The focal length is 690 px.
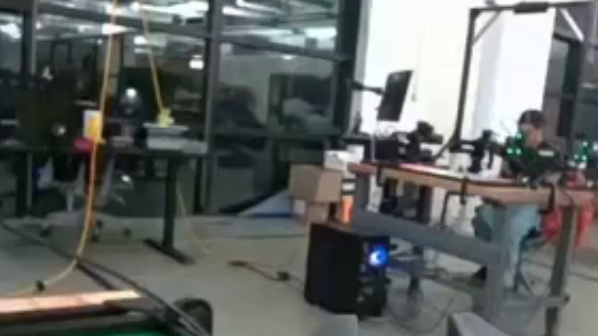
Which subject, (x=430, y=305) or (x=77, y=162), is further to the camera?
(x=77, y=162)

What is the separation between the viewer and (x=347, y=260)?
12.501ft

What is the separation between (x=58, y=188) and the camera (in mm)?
4937

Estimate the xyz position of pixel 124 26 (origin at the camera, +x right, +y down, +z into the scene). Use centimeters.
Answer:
(-127.4, -102.9, 536.8)

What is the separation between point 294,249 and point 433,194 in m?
1.362

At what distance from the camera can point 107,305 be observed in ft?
2.736

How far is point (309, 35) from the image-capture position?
6060 mm

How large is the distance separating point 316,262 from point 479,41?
1911mm

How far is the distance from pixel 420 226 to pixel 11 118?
2739mm

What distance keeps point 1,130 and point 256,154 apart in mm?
2055

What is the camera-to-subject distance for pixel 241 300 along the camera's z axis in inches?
153.06

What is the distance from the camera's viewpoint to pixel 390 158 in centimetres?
427.7

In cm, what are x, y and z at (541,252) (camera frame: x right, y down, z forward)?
(144.7, 50.0, 400.1)

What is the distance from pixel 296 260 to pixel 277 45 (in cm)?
197.1

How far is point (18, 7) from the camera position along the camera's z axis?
5045mm

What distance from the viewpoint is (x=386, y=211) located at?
14.079 ft

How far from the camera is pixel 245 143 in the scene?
5887 mm

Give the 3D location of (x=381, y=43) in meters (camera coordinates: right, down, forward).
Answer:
(0.711, -1.031, 5.922)

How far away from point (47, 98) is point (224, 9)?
1886mm
